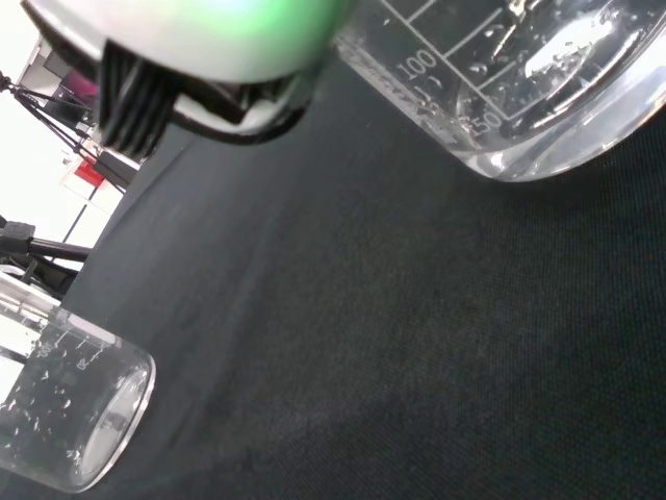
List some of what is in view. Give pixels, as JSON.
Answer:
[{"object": "free beaker", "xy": [61, 413]}]

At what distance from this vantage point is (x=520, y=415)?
0.326 feet

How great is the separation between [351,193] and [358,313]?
57 millimetres

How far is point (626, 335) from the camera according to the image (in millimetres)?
92

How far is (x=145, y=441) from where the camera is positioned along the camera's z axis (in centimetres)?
23.0

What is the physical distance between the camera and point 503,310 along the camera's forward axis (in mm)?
116

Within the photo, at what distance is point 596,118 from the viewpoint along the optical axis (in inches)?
4.28

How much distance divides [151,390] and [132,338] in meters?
0.08

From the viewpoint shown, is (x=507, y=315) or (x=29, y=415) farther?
(x=29, y=415)

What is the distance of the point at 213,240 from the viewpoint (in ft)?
1.02

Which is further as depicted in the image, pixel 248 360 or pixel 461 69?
pixel 248 360

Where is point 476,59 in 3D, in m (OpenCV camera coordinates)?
(0.023, -0.031, 0.104)

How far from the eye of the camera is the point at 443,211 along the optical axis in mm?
151

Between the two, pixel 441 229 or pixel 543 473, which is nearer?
pixel 543 473

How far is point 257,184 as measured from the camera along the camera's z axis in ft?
0.99

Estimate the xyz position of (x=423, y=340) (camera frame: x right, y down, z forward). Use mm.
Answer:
(18, 18, 130)

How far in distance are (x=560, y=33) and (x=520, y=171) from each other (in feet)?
0.09
